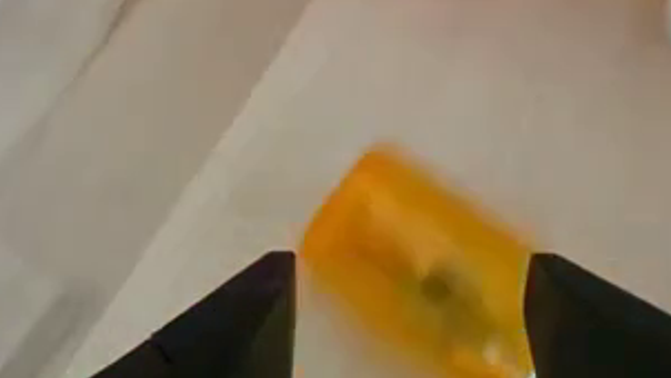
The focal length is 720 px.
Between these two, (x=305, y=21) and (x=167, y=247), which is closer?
(x=167, y=247)

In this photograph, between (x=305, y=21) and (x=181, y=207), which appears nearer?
(x=181, y=207)

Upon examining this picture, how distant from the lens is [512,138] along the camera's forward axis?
21.9cm

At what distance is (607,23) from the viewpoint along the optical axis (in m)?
0.233

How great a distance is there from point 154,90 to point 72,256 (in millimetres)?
54

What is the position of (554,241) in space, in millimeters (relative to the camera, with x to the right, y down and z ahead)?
(64, 15, 209)

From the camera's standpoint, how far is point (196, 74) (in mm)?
219

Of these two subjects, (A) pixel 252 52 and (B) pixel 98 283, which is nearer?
(B) pixel 98 283

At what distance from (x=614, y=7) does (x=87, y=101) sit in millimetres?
171

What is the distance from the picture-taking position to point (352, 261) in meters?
0.186

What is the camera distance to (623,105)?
22.4 centimetres

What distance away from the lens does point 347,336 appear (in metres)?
0.198

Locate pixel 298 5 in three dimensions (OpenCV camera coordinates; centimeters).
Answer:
(-1.2, -5.9, 22.8)

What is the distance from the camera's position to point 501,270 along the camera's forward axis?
0.178 meters

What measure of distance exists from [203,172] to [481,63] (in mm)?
93

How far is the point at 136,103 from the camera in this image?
21.5cm

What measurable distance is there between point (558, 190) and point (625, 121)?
3.3 cm

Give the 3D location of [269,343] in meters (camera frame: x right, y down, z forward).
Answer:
(-0.008, 0.020, 0.092)

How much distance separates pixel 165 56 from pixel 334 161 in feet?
0.202

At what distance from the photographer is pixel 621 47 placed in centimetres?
23.1

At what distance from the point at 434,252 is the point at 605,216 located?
6.4 centimetres
